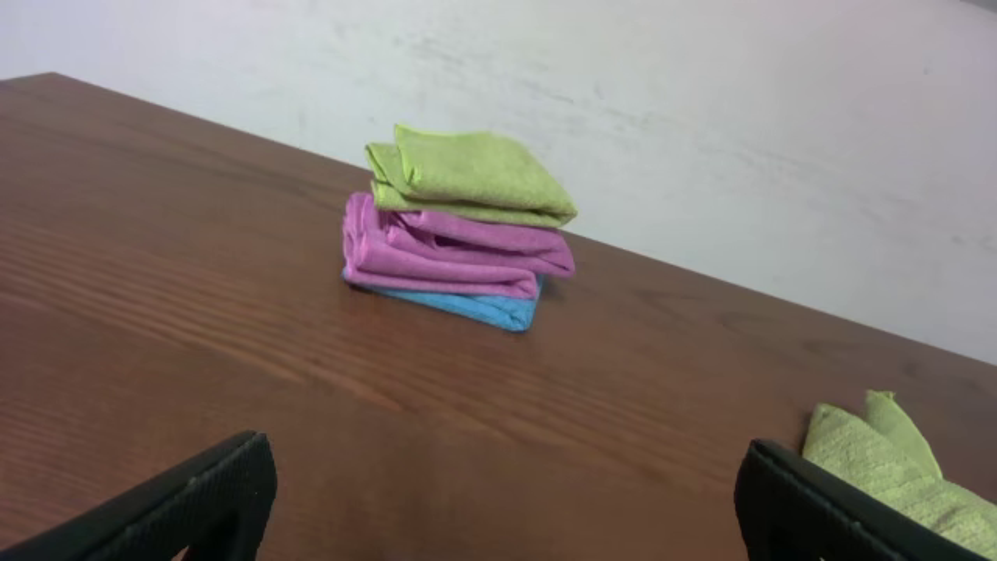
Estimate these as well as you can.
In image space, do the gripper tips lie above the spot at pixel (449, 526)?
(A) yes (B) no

(A)

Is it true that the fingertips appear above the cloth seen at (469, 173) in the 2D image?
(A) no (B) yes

(A)

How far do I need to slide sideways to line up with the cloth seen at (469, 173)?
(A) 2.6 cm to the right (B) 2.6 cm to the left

(B)

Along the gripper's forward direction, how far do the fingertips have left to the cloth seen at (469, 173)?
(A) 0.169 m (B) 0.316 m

(B)

